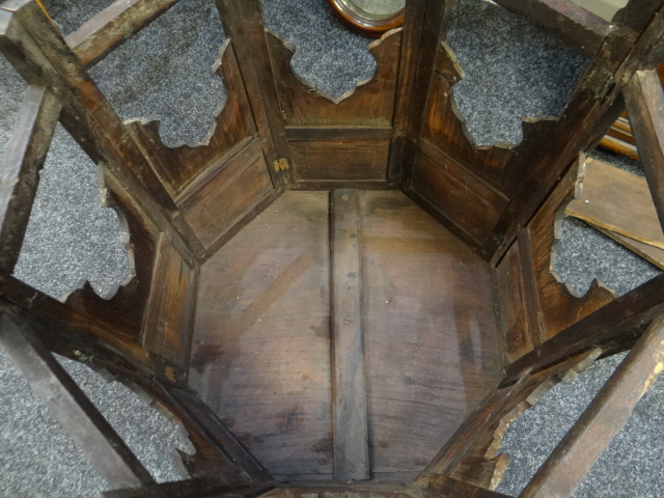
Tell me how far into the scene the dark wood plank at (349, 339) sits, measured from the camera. Approx. 1015mm.
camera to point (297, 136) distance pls Approx. 1033mm.
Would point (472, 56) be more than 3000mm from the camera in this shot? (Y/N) N.
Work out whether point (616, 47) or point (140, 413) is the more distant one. Point (140, 413).
